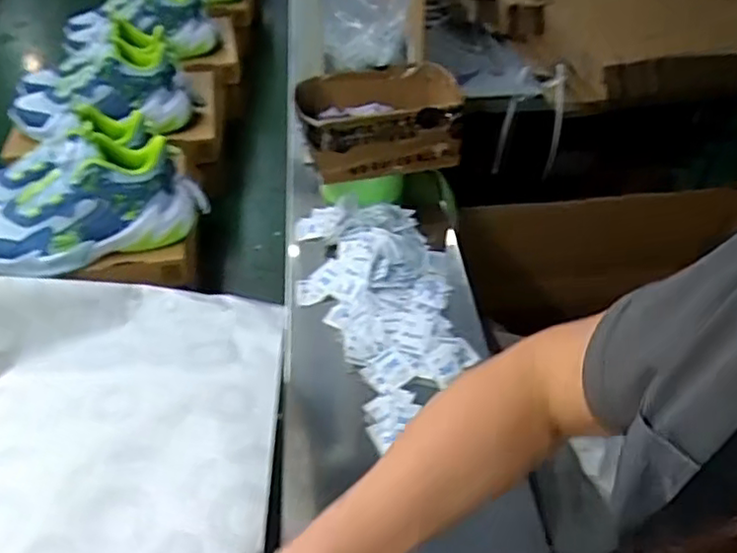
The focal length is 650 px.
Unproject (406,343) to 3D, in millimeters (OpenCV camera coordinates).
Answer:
(44, 77, 751)

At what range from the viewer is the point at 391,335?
0.757m

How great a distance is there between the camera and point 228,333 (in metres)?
0.579

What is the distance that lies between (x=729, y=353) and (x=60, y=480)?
442 mm

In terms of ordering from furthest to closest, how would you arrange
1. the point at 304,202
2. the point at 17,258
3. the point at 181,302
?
the point at 304,202
the point at 17,258
the point at 181,302

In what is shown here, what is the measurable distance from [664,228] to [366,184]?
2.422 ft

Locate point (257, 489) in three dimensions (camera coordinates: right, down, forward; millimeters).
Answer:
(-79, 150, 460)

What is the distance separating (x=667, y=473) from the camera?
0.925ft

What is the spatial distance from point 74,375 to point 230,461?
0.159 metres

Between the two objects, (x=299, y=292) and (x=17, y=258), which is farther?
(x=299, y=292)

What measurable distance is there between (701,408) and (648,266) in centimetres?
130.3

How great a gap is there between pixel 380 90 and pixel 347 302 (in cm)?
43.0

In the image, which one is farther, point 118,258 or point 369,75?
point 369,75

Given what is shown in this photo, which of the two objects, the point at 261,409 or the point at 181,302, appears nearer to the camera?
the point at 261,409

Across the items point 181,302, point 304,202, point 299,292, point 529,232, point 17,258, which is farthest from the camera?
point 529,232

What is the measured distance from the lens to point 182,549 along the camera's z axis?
0.445 metres

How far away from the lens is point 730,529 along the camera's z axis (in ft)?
0.712

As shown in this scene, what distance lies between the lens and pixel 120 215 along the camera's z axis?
0.741 metres

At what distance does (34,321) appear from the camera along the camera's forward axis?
551 mm

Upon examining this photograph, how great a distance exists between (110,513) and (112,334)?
0.167 meters

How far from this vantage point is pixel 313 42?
1084mm

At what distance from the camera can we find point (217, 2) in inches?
58.11

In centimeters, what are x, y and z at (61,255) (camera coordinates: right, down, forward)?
(-34.2, -2.4, 72.6)
